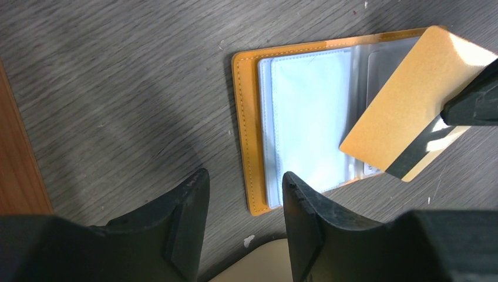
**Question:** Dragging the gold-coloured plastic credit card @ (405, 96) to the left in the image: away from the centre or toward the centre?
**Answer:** toward the centre

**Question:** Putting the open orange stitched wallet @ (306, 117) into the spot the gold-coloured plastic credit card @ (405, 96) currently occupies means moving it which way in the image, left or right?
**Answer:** right

